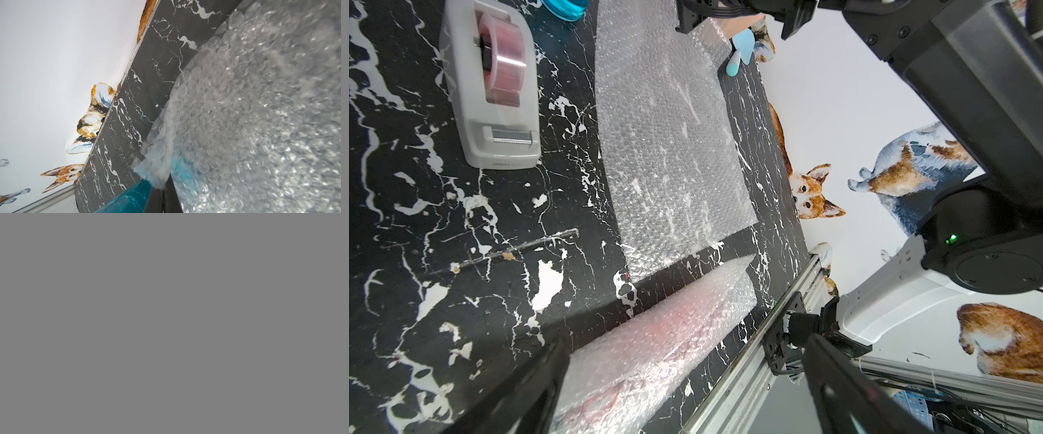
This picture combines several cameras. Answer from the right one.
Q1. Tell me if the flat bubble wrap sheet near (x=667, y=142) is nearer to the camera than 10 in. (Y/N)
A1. N

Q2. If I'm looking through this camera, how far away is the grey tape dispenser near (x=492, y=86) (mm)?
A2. About 183 mm

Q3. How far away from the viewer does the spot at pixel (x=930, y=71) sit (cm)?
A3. About 16.0 cm

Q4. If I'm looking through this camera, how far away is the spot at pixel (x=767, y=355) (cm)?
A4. About 44.9 cm

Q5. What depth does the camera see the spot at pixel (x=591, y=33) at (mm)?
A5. About 305 mm

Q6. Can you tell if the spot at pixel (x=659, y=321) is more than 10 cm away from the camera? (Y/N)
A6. Y

